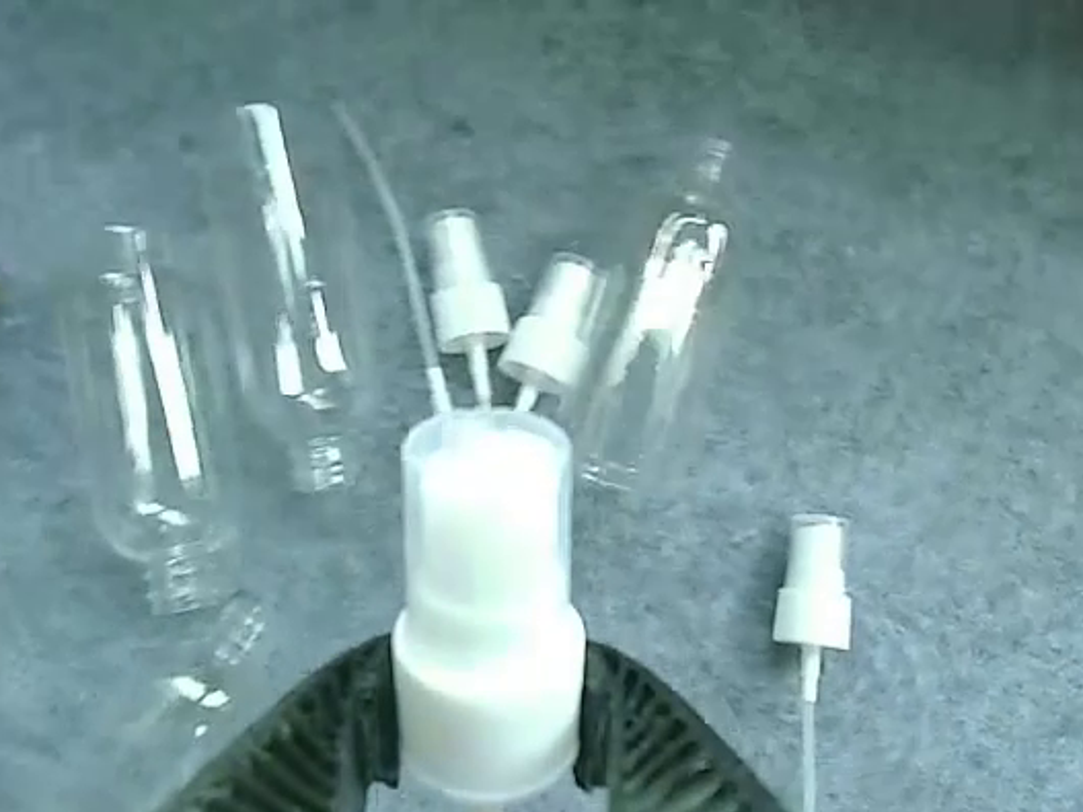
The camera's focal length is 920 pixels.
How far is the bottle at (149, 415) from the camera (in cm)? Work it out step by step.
Physical size ≈ 12.2 cm
Edge pixels: (125, 226), (175, 612)
Apparent size = √((175 − 125)² + (612 − 226)²) = 389 px
Depth = focal length × physical size / apparent size = 920 × 12.2 / 389 = 28.9 cm
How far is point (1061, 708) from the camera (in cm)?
30.5
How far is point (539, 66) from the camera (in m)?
0.307
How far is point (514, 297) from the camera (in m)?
0.301
